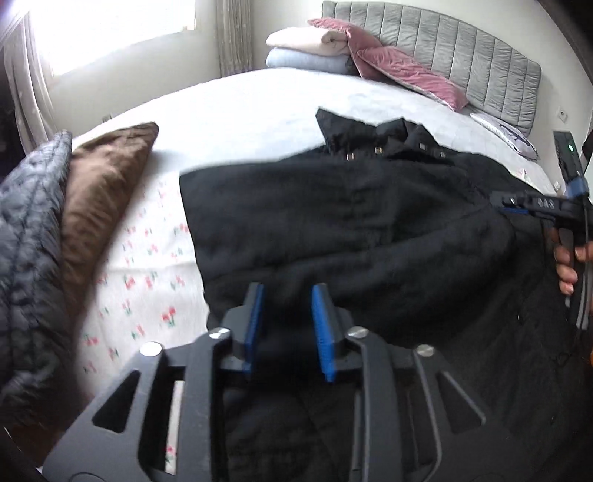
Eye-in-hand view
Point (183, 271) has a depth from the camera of 188 mm.
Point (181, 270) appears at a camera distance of 188 mm.
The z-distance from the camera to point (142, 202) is 260 mm.
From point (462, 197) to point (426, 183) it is 61 mm.
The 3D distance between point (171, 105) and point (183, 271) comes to 751 mm.
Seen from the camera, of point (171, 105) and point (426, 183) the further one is point (171, 105).
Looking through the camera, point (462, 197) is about 218 mm away.
